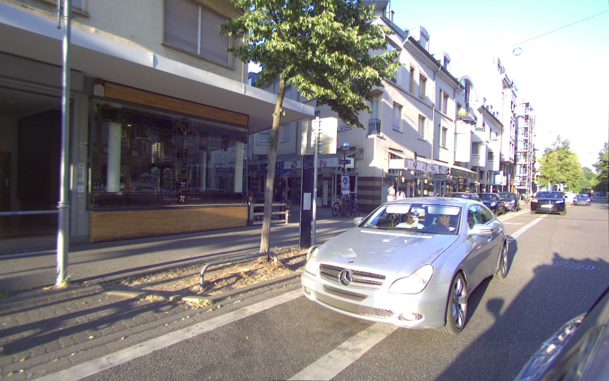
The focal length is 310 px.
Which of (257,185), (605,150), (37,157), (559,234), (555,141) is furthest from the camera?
(605,150)

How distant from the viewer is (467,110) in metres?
28.5

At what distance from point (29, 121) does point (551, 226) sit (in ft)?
66.4

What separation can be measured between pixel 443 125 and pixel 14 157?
26.0 m

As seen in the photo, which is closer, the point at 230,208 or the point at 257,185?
the point at 230,208

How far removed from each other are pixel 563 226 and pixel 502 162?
36616mm

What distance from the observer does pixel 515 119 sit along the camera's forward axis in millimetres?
46359

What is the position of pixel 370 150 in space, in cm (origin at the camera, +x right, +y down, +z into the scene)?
(392, -194, 1765)

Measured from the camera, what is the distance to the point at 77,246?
6.80 metres

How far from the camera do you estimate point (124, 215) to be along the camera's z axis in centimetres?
769

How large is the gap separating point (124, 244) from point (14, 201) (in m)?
6.43

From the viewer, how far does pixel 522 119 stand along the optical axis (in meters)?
54.4

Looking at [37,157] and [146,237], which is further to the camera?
[37,157]

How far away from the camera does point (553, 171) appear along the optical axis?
148 feet

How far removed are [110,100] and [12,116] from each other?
5452 mm

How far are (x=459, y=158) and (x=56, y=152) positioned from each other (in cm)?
2871

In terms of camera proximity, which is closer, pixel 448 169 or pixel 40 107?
pixel 40 107

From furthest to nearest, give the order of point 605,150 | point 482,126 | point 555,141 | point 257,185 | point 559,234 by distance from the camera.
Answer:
point 605,150, point 555,141, point 482,126, point 257,185, point 559,234

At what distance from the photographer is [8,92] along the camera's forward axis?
7.16 m

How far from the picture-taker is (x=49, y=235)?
6883 mm

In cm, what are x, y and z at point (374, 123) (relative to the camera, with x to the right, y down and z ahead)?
(428, -355, 1827)

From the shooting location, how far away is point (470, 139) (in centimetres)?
3197

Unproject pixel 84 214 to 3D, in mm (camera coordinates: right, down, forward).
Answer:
(-4910, 601, 7159)
